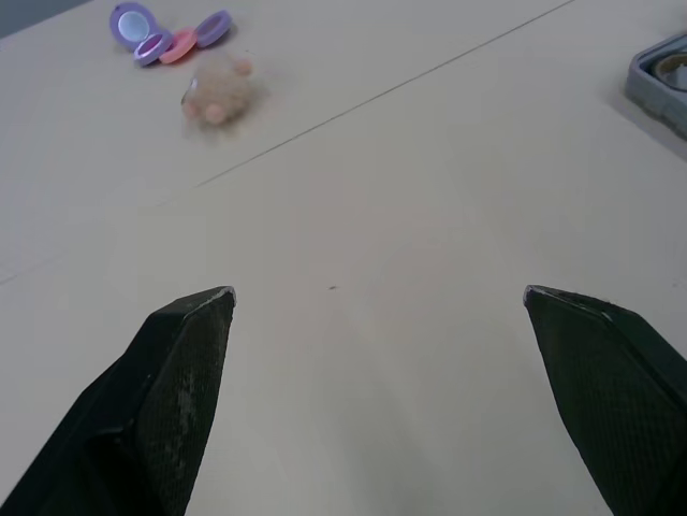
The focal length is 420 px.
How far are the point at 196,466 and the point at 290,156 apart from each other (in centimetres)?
28.0

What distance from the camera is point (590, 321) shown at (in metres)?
0.076

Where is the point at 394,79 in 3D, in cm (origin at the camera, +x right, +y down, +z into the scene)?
(4.2, -15.0, 35.3)

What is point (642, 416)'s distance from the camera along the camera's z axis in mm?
62

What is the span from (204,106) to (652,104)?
32.0cm

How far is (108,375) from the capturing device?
62mm

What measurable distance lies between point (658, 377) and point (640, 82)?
285 mm

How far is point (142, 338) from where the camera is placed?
0.069 meters

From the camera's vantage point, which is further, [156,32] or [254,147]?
[156,32]

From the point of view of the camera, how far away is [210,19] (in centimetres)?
44.5

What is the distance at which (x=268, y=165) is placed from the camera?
0.329 metres

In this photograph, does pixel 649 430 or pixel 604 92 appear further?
pixel 604 92

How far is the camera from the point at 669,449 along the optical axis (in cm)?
5.9

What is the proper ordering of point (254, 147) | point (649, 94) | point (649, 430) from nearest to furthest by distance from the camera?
point (649, 430), point (649, 94), point (254, 147)

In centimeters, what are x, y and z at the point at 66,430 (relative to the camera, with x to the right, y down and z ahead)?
(-3.8, 2.3, 5.7)

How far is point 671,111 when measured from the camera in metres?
0.255

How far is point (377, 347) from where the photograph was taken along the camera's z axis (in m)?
0.218

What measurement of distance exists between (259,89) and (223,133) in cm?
5.8

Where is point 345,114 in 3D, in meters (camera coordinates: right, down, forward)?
(0.000, -0.117, 0.343)

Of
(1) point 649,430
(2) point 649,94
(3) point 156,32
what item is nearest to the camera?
(1) point 649,430

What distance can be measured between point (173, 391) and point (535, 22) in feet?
1.348

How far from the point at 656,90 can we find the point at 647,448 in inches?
11.09

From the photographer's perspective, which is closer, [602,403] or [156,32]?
[602,403]
